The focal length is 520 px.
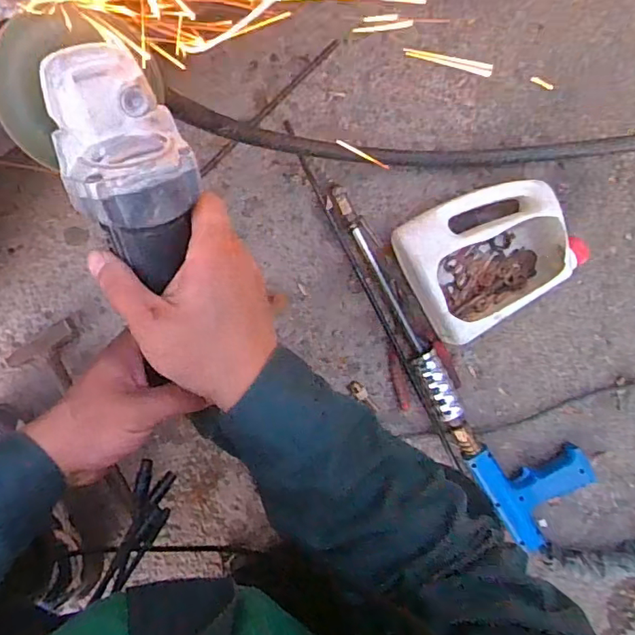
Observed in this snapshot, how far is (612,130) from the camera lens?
0.77 metres

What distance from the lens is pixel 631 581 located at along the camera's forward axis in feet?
2.56

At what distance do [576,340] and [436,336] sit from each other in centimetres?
21.4

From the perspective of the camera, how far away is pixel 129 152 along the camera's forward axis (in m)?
0.28

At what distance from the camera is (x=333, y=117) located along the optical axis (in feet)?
2.45

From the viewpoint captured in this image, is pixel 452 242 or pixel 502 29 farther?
pixel 502 29

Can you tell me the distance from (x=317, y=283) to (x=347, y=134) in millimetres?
220

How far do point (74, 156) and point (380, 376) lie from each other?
550 millimetres

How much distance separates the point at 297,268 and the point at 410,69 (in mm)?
334

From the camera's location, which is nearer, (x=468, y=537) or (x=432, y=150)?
(x=468, y=537)

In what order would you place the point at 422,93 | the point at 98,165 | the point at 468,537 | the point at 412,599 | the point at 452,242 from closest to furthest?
the point at 98,165, the point at 412,599, the point at 468,537, the point at 452,242, the point at 422,93

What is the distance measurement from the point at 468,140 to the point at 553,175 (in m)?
0.14

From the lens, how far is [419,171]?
760mm

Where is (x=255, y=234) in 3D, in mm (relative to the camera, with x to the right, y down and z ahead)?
(-89, -118, 745)

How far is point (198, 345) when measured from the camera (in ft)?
1.01

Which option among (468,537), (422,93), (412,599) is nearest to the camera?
(412,599)

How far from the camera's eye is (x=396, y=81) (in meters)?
0.76

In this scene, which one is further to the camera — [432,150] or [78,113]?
[432,150]

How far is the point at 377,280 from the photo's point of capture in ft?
2.41

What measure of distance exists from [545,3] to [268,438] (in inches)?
31.16

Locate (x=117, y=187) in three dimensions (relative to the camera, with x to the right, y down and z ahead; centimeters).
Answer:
(-10.8, -7.0, 28.2)

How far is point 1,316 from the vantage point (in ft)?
2.35

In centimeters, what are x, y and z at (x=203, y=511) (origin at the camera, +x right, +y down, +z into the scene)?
(-16.1, 27.4, 73.9)
